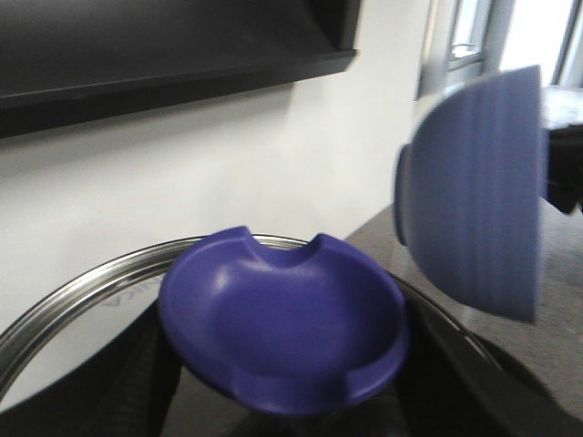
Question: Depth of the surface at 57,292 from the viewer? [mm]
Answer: Around 162 mm.

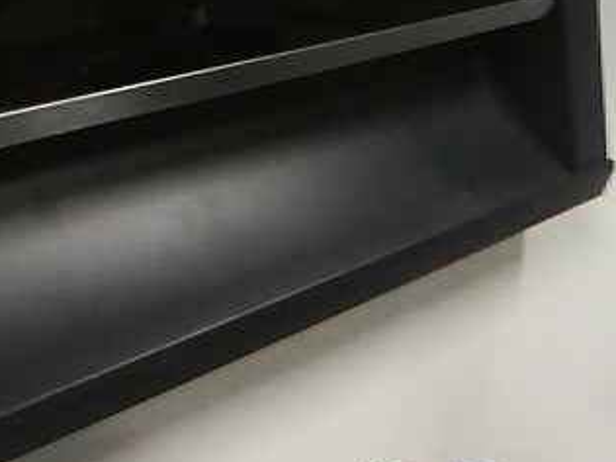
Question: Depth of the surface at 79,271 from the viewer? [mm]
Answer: Around 416 mm.

